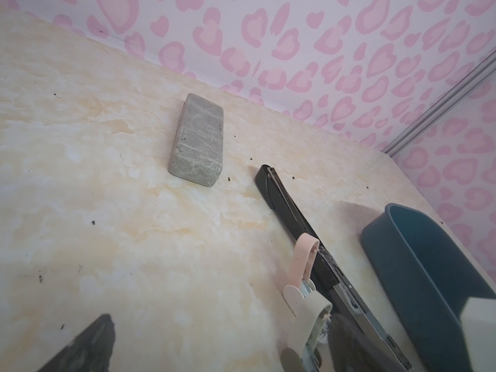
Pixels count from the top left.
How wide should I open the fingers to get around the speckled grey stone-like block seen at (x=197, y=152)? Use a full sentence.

The real width of the speckled grey stone-like block seen at (x=197, y=152) is roughly 0.067 m.

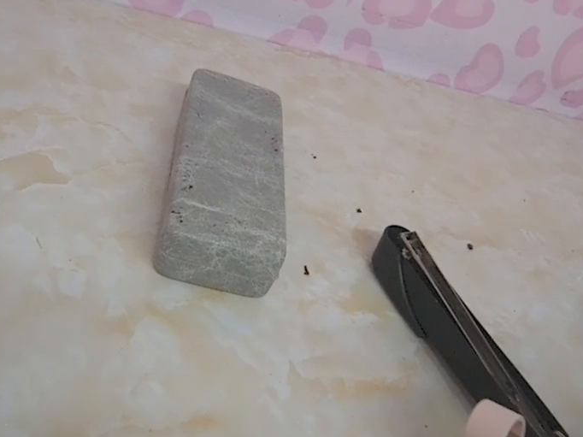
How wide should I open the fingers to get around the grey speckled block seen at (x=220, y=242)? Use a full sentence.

The real width of the grey speckled block seen at (x=220, y=242) is roughly 0.066 m.

